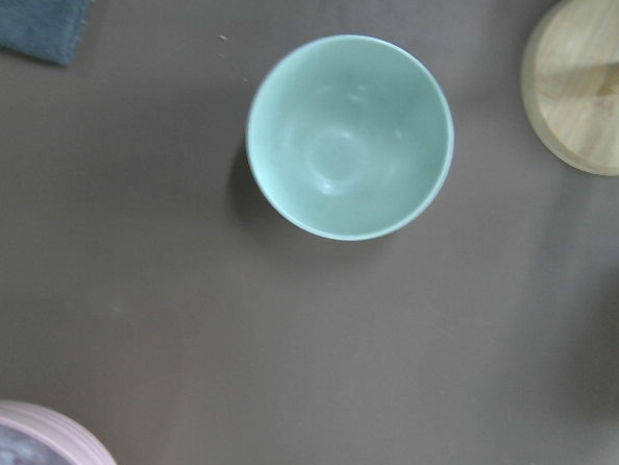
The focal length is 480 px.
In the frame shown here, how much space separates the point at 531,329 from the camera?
1.237 feet

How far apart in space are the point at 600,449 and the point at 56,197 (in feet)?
1.515

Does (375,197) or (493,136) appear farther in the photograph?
(493,136)

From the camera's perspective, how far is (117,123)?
1.166 ft

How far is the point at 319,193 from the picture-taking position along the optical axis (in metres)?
0.352

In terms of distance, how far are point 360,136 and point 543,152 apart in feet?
0.485

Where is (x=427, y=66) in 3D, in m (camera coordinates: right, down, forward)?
(0.091, -0.128, 0.369)

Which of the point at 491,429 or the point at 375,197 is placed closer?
the point at 375,197

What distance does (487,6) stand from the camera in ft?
1.219

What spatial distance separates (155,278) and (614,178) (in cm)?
36.5

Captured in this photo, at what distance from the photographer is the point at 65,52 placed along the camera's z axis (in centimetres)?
34.3

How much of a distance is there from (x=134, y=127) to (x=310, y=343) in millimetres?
207

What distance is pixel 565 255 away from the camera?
0.379 meters

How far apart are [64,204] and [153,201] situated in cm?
6.5

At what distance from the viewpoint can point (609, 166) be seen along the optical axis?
0.372 m

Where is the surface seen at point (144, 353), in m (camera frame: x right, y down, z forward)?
(-0.122, 0.090, 0.358)

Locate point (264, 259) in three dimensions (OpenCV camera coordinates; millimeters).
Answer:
(-34, 20, 363)

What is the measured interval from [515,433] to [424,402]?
0.077 metres

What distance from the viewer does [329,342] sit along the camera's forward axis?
1.203 feet

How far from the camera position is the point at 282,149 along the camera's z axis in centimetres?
34.4
